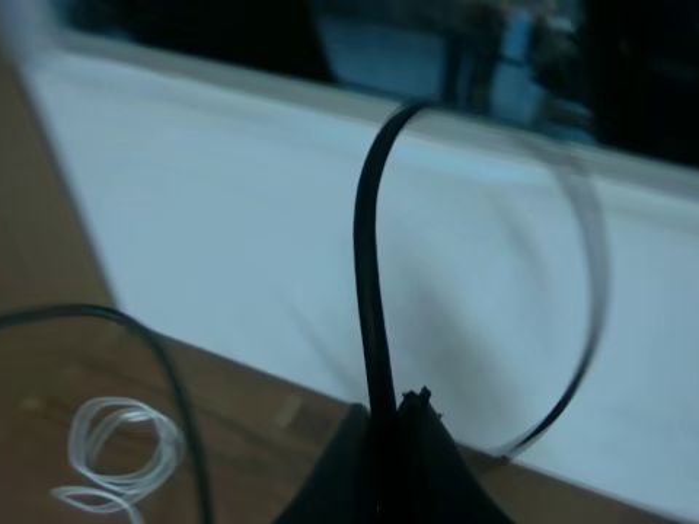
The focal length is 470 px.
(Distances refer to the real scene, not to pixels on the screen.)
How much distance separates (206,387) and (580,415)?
43.9cm

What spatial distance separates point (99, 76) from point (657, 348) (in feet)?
1.838

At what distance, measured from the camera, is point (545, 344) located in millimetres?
428

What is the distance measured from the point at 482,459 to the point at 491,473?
19 mm

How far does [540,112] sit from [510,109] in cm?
2.4

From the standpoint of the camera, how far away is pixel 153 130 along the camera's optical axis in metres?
0.468

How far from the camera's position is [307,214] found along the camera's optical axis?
0.454 metres

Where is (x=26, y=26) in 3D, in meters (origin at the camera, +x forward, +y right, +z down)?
(0.467, -0.302, -0.222)

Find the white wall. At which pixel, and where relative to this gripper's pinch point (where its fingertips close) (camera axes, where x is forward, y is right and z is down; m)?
[241,262], offset (0.439, -0.125, -0.033)

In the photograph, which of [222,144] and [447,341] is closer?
[222,144]

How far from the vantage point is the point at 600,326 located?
0.393 metres

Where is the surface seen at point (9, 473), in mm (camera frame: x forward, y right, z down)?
(520, -354, 222)

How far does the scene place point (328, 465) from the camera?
6.8cm

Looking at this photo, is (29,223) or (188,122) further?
(29,223)

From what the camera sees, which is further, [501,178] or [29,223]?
[29,223]

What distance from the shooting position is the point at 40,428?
55.9 centimetres

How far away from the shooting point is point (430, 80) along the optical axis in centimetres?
37.8

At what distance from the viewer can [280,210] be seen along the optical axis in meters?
0.465
